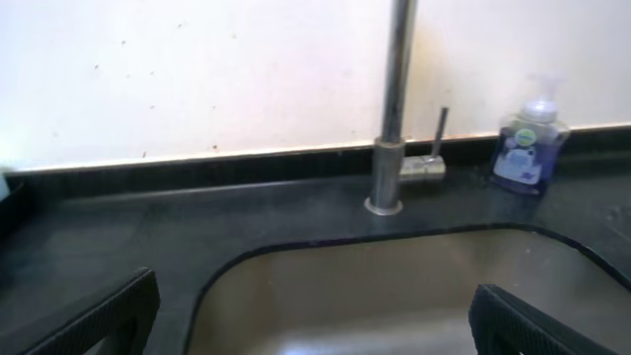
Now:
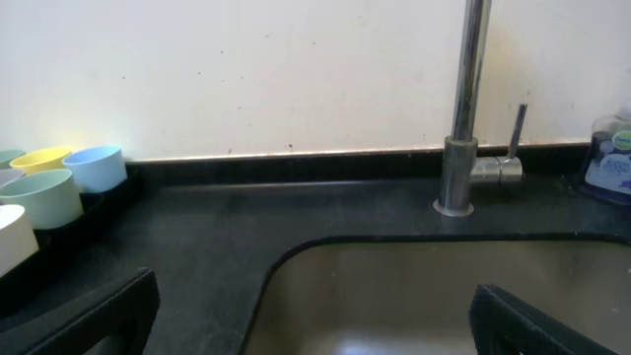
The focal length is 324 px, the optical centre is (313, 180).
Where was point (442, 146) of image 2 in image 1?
[371, 143]
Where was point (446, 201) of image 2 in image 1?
[377, 200]
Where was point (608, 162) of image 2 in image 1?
[512, 156]
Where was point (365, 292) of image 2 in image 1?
[302, 296]
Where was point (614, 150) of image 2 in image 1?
[517, 146]
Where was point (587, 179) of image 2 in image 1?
[495, 171]
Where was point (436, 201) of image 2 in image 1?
[367, 200]
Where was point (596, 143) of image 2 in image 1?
[503, 139]
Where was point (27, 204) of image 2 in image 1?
out of view
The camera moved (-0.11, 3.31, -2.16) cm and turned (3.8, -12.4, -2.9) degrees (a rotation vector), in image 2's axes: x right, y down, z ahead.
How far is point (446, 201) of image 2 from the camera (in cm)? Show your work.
In image 1: (377, 200)
Lens distortion: small
Without the rotation = (377, 200) rotated by (-3.8, 12.4, 2.9) degrees = (453, 229)
Parallax in y = 229 - 201 = 28 px
Pixels from centre = 229 - 180 = 49 px
Depth = (focal length * move down - pixels from centre * move ahead) / parallax = (324 * 3.31 - 49 * (-2.16)) / 28 = (1072.44 - (-105.84)) / 28 = 1178.28 / 28 = 42.1 cm
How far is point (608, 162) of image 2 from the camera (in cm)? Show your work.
In image 1: (512, 156)
Lens distortion: small
Without the rotation = (512, 156) rotated by (-3.8, 12.4, 2.9) degrees = (625, 189)
Parallax in y = 189 - 162 = 27 px
Pixels from centre = 189 - 180 = 9 px
Depth = (focal length * move down - pixels from centre * move ahead) / parallax = (324 * 3.31 - 9 * (-2.16)) / 27 = (1072.44 - (-19.44)) / 27 = 1091.88 / 27 = 40.4 cm
